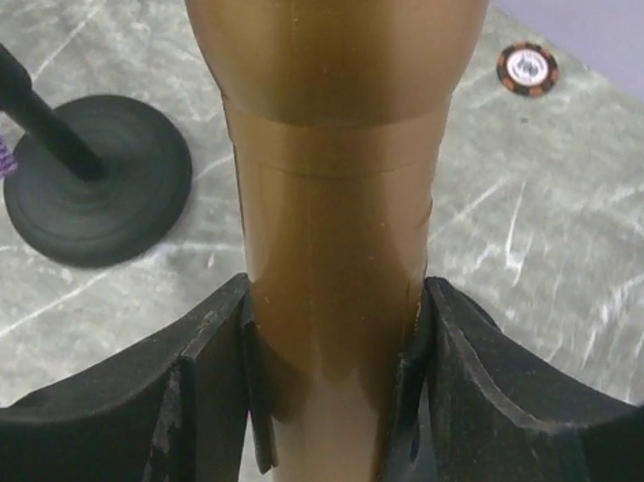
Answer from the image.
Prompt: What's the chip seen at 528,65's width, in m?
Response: 0.040 m.

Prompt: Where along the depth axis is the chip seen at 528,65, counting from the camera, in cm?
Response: 39.2 cm.

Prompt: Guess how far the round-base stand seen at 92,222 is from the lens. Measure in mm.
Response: 341 mm.

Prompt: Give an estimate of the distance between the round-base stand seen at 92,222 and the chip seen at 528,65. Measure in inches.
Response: 11.4 in.

